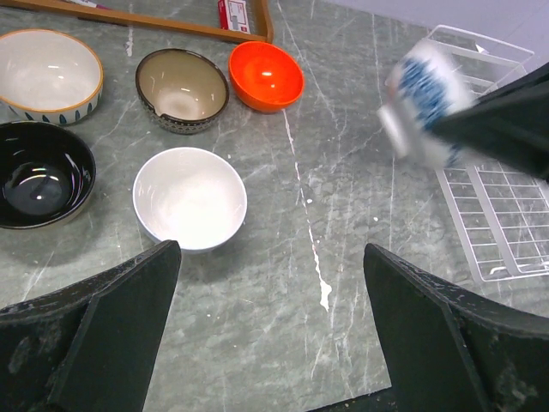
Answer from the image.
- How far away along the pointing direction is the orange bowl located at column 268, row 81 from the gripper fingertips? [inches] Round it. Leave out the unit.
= 16
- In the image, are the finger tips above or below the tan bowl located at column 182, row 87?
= below
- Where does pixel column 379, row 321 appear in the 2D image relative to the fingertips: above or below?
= below
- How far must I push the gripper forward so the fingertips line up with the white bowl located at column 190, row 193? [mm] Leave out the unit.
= 189
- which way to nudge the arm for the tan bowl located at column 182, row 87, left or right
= left
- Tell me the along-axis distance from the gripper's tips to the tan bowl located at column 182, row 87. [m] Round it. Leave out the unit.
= 0.33
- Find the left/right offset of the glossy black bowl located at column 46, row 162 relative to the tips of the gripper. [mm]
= left: 243
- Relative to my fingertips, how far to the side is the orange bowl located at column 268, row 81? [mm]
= left: 15
